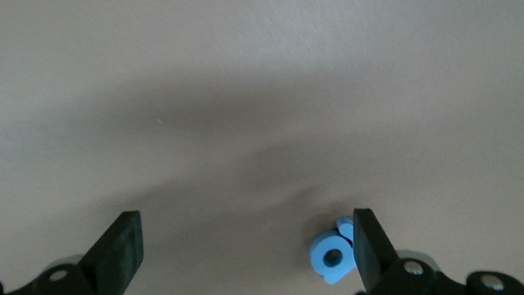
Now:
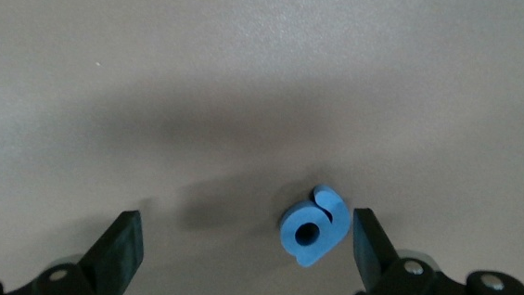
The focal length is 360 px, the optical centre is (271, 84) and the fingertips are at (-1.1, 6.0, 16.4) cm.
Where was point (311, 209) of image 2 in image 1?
[335, 238]
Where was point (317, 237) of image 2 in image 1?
[341, 260]
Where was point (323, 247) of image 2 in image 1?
[345, 268]
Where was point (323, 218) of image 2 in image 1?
[345, 245]
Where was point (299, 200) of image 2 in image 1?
[325, 230]
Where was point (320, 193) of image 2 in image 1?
[343, 225]
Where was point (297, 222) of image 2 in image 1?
[324, 248]
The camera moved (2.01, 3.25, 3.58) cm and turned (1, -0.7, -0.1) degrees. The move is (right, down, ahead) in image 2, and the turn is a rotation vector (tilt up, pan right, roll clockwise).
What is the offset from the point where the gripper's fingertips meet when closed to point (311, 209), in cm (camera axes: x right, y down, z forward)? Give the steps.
Same point in image 1: (335, 238)
Lens distortion: small
With the camera's turn undone = (335, 238) rotated by (-1, 0.7, 0.1) degrees = (340, 246)
Disparity in y = 246 - 209 = 37 px
Pixels from centre = 246 - 84 = 162 px
Depth = (focal length * move down - pixels from centre * move ahead) / disparity = (360 * 3.25 - 162 * 3.58) / 37 = (1170 - 579.96) / 37 = 590.04 / 37 = 15.9 cm
Right of the camera = (x - centre x) * depth / focal length = (311 - 271) * 15.9 / 360 = 1.8 cm
Down from the camera = (y - centre y) * depth / focal length = (209 - 84) * 15.9 / 360 = 5.5 cm
Offset = (right, down, depth) - fingertips = (1.8, 5.5, 15.9) - (-1.1, 6.0, 16.4) = (2.9, -0.5, -0.5) cm
Would the fingertips close on that exact spot? maybe
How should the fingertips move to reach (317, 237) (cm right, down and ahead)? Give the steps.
Same point in image 1: (341, 260)
Lens distortion: small, but there's too little parallax to triangulate reliably
Estimated depth ~ 15.8 cm
Right of the camera = (x - centre x) * depth / focal length = (317 - 271) * 15.8 / 360 = 2.0 cm
Down from the camera = (y - centre y) * depth / focal length = (237 - 84) * 15.8 / 360 = 6.7 cm
Offset = (right, down, depth) - fingertips = (2.0, 6.7, 15.8) - (-1.1, 6.0, 16.4) = (3.1, 0.7, -0.6) cm
Would the fingertips close on that exact spot? maybe
